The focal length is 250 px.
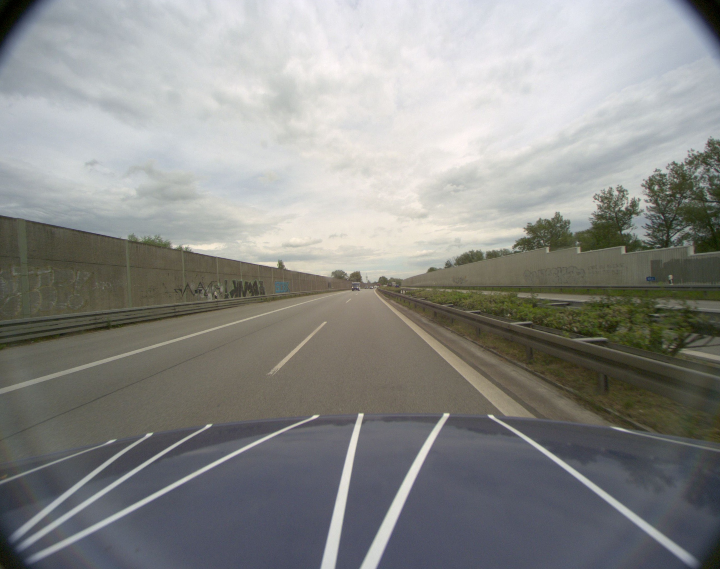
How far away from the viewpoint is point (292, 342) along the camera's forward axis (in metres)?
7.55

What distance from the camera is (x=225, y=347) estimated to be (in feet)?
23.5

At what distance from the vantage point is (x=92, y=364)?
5864 millimetres

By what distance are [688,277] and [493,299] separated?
645 inches

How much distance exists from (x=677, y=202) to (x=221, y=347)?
59.6 m

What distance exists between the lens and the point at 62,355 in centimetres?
676

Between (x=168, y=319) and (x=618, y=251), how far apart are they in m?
30.0

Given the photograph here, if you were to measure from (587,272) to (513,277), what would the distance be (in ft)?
35.5

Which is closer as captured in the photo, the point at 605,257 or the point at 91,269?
the point at 91,269

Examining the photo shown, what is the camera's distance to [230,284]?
22.9 meters

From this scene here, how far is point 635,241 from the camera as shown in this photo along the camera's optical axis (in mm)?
42185

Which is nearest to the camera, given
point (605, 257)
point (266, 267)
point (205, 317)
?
point (205, 317)

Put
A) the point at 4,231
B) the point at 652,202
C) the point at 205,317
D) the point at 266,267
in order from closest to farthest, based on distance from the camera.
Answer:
the point at 4,231
the point at 205,317
the point at 266,267
the point at 652,202

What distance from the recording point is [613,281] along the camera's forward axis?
1917 centimetres

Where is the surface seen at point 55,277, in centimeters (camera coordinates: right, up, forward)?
(-1211, 38, 1003)

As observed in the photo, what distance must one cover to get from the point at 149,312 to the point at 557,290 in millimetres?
30577

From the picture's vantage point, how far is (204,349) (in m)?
6.98

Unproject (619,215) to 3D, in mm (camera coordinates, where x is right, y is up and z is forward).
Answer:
(44925, 12457, 44109)

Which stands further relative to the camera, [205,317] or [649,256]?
[649,256]

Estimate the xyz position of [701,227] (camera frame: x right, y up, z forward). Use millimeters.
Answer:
(43260, 7577, 32197)

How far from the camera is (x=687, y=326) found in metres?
3.41

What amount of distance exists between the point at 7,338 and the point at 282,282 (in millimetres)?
28758

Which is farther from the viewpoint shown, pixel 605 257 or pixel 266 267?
pixel 266 267
